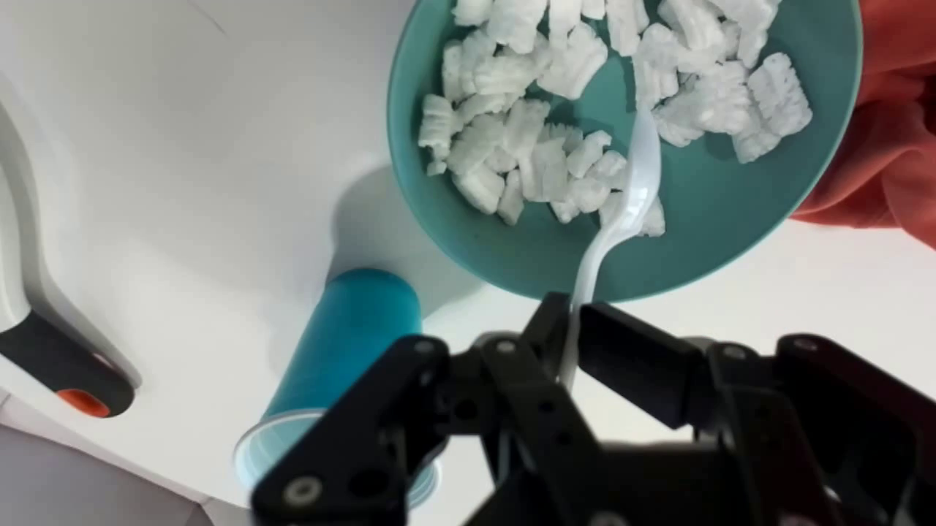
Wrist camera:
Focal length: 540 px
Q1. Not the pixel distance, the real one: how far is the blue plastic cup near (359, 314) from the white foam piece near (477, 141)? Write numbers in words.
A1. Five inches.

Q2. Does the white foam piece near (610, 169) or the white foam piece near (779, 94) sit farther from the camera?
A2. The white foam piece near (610, 169).

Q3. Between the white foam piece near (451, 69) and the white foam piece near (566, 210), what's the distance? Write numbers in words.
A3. Four inches.

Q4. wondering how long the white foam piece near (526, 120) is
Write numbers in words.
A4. One inch.

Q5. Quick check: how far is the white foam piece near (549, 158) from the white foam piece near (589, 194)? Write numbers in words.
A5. One inch.

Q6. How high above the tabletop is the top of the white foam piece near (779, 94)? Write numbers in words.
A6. Two inches.

